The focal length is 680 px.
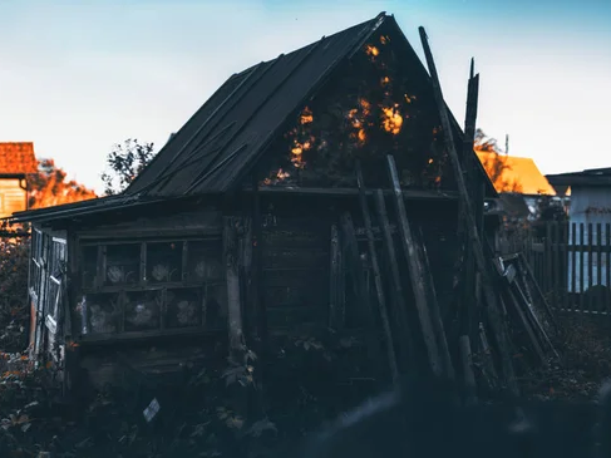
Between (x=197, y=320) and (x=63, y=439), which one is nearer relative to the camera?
(x=63, y=439)

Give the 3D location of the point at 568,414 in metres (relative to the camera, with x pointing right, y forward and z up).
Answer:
(1.18, 3.03, -0.83)

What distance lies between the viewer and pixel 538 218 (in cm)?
2811

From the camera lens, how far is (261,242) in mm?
8728

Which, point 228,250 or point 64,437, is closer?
point 64,437

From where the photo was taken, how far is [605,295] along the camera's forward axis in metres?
12.6

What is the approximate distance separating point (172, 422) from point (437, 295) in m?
4.52

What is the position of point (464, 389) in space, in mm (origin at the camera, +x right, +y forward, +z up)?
(1445, 6156, -1456)

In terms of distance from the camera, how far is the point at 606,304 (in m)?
12.1

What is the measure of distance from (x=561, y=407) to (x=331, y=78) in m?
6.84

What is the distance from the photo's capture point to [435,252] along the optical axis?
10.0 meters

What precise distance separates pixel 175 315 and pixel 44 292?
2547mm

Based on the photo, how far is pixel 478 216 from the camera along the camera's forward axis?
9.07m

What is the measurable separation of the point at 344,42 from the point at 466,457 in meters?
7.71

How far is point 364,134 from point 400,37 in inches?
63.4

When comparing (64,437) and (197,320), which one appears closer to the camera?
(64,437)

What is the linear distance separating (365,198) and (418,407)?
599cm

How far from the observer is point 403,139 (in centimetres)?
976

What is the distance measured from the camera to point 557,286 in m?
12.8

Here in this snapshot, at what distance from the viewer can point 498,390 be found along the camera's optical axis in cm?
798

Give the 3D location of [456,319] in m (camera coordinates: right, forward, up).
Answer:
(1.90, 8.56, -1.14)
